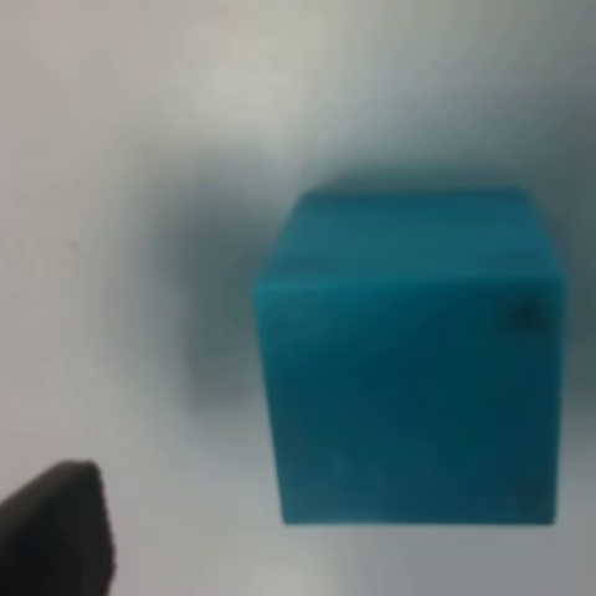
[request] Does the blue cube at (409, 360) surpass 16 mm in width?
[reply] yes
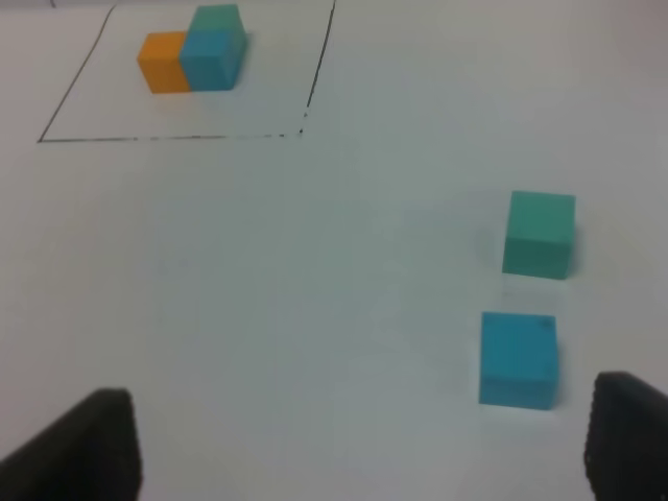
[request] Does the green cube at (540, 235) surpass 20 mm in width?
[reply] yes
